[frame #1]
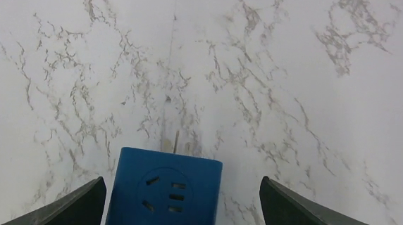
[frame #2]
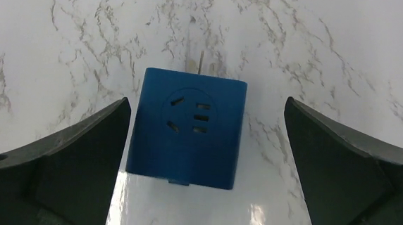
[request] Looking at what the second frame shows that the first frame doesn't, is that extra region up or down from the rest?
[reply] down
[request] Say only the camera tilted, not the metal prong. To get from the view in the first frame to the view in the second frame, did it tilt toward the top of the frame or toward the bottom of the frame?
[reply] toward the bottom of the frame
